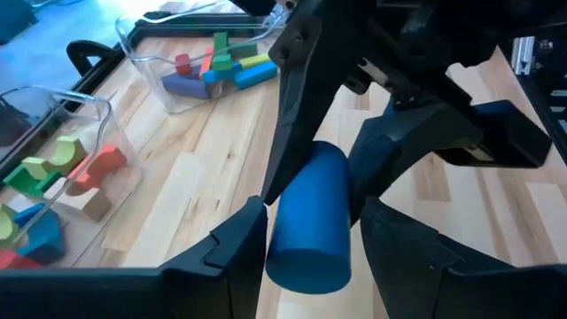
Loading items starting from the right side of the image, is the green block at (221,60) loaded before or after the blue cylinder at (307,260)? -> After
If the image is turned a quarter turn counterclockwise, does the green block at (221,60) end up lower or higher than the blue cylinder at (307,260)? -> Lower
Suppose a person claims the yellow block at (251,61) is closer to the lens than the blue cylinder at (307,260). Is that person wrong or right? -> Wrong
